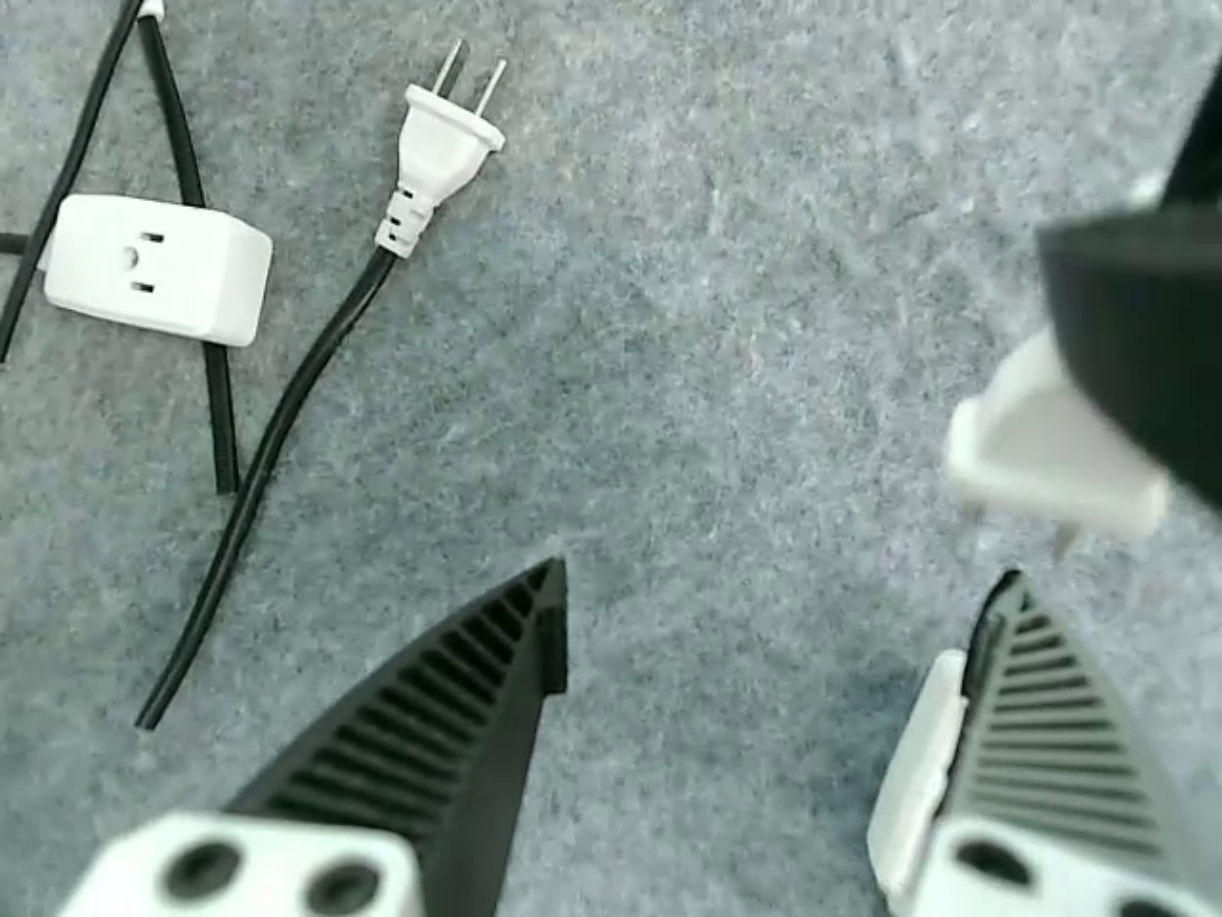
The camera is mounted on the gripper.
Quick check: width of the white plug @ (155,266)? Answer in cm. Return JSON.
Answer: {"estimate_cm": 2.9}
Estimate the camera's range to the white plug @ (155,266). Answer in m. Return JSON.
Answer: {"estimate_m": 0.201}
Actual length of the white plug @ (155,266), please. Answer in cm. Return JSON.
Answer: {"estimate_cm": 5.1}
